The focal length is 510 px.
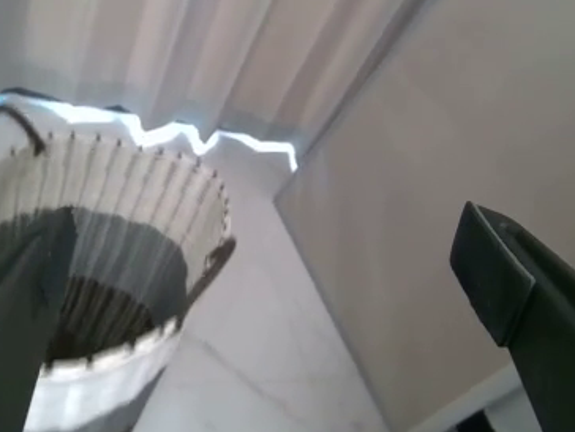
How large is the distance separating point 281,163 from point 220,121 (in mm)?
249

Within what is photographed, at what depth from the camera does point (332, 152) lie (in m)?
1.439

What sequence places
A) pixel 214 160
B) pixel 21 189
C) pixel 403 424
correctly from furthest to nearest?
pixel 214 160 → pixel 403 424 → pixel 21 189

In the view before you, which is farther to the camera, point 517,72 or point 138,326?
point 517,72

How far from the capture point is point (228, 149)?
1655 mm

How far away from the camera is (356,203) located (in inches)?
52.74

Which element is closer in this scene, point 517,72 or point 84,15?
point 517,72

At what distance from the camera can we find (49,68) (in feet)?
4.464

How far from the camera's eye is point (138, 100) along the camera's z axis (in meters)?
1.507

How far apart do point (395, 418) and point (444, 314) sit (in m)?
0.264

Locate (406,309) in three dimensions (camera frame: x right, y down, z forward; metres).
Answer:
(0.262, 0.208, 1.174)

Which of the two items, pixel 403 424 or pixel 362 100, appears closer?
pixel 403 424

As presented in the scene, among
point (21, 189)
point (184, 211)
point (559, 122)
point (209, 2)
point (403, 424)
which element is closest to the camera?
point (21, 189)

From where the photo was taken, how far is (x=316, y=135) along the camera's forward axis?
1.801 meters

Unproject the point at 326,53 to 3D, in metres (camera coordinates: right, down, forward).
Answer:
(0.114, -0.502, 1.625)

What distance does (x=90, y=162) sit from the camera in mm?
752

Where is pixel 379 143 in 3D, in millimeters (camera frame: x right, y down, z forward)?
(224, -179, 1310)

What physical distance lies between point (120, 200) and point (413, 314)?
27.11 inches

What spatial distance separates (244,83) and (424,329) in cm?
92.0

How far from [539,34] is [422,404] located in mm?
774

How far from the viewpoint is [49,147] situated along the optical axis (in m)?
0.687

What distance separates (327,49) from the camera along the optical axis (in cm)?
162.2

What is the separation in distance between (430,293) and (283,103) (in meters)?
0.857
